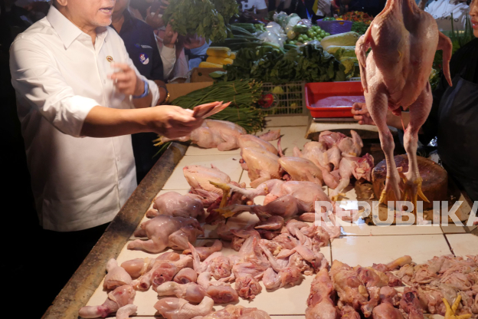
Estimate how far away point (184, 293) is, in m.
2.061
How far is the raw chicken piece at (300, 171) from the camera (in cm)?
308.6
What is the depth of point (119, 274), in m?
2.139
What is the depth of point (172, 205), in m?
2.734
